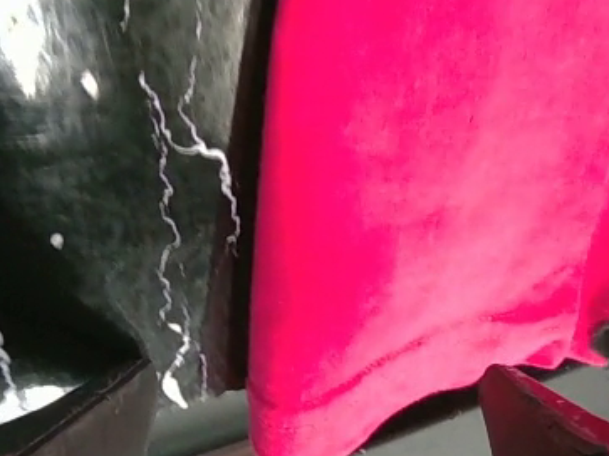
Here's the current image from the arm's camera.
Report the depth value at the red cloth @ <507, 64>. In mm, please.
154 millimeters
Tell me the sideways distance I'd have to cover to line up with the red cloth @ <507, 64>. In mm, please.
45 millimeters right
